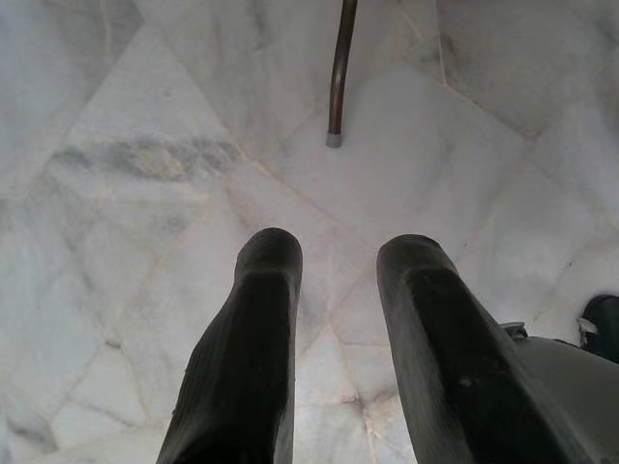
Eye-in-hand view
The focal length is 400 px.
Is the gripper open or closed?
Open
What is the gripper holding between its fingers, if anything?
Nothing
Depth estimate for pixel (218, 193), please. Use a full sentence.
From where the picture was taken, pixel (218, 193) is about 64 cm away.
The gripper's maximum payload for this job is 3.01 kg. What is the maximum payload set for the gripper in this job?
3.01 kg
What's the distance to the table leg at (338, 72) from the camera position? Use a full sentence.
The estimated depth of the table leg at (338, 72) from the camera is 53 cm.
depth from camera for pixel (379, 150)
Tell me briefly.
The camera is separated from pixel (379, 150) by 60 cm.
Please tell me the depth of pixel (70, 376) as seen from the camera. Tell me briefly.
The camera's distance to pixel (70, 376) comes out to 68 cm.
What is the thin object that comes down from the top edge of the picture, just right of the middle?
A brown metal leg with a grey tip
